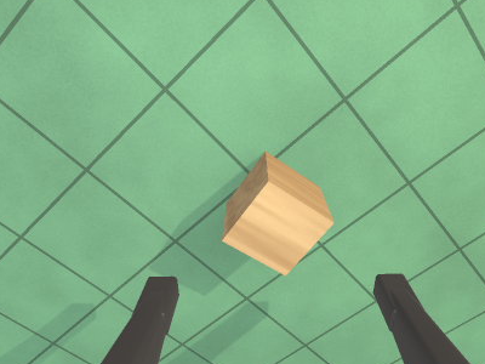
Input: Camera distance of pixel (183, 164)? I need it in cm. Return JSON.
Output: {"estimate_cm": 13.7}
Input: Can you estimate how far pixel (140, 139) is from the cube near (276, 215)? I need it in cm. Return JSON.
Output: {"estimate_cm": 5.8}
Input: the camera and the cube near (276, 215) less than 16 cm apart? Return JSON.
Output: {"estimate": true}
